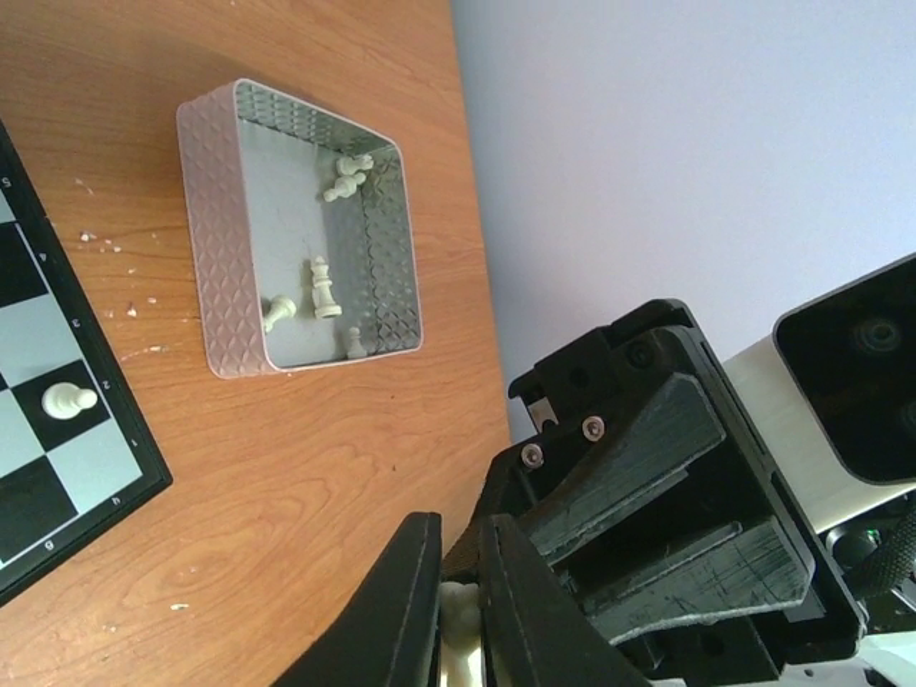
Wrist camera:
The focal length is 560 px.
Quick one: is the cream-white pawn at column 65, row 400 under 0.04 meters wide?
yes
